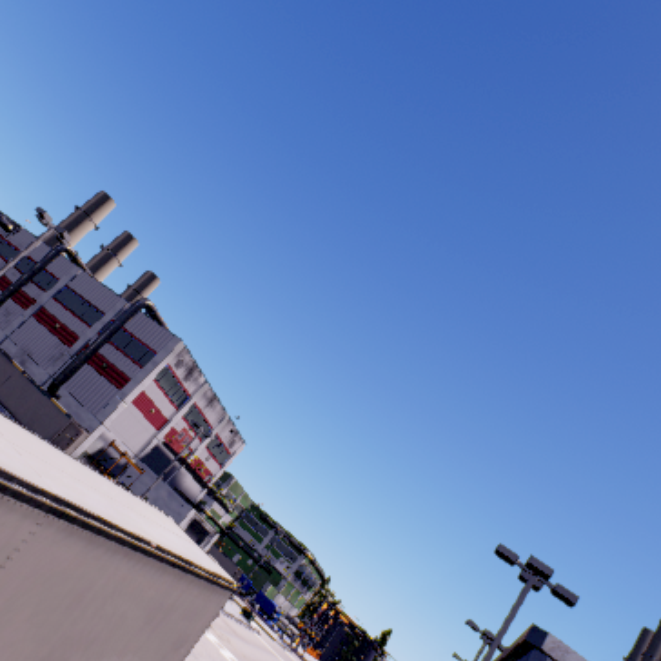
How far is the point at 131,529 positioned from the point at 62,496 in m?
2.09

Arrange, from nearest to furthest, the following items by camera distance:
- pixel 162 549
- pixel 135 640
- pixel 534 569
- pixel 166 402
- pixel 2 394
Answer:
1. pixel 162 549
2. pixel 135 640
3. pixel 534 569
4. pixel 2 394
5. pixel 166 402

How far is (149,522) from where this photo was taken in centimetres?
1131

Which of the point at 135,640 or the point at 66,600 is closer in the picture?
the point at 66,600

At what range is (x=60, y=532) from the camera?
7.32 metres

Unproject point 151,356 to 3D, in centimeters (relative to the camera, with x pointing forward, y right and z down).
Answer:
(5224, -1676, 236)

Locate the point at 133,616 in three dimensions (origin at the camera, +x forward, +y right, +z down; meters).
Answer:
(10.04, -3.47, 4.93)

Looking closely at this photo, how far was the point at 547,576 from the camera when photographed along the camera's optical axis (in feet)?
58.3

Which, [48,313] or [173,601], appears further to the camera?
[48,313]

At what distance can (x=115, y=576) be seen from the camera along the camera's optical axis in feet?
29.3

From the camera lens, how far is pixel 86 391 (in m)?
50.9

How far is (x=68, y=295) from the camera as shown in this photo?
5763 cm

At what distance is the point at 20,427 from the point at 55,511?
2.93 m

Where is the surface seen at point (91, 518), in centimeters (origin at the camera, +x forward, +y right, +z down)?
(778, -330, 255)

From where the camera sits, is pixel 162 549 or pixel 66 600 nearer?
pixel 66 600

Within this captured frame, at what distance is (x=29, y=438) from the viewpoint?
9.05 meters

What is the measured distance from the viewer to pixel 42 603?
7.72m

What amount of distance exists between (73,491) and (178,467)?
57851 millimetres

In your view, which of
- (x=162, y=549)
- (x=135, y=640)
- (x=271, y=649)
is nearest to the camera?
(x=162, y=549)

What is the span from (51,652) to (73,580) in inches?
55.6

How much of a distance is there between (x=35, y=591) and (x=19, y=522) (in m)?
1.48

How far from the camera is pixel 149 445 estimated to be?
5620cm

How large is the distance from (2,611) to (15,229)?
67.6m
